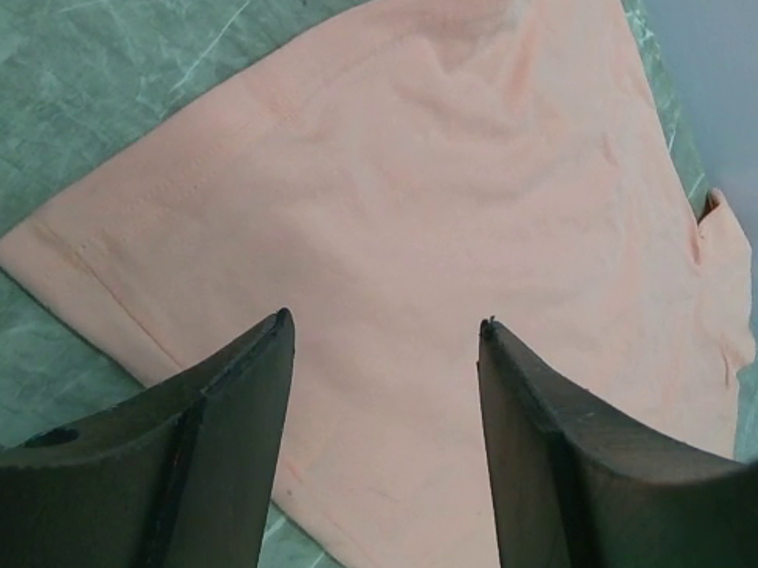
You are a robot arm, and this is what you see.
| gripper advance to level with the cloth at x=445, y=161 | 6.6 inches |
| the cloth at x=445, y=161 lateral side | right |
